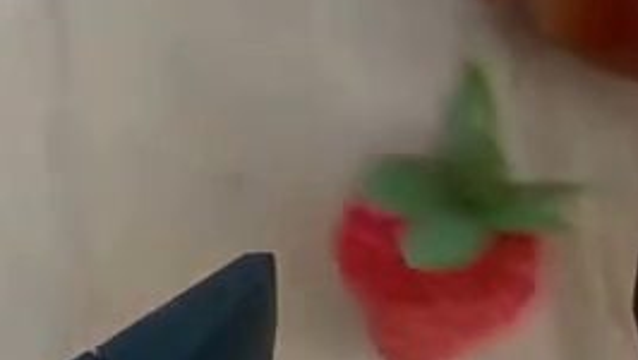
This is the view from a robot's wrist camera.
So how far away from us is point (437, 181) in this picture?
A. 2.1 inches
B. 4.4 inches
B
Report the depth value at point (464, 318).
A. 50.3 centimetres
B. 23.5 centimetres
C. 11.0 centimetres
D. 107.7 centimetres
C
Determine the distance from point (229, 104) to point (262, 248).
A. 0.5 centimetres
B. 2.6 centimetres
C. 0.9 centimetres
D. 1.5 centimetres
B
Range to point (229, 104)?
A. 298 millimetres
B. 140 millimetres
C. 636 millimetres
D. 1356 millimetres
B
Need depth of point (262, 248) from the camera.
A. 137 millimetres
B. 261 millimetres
A
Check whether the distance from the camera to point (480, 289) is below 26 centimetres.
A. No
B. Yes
B
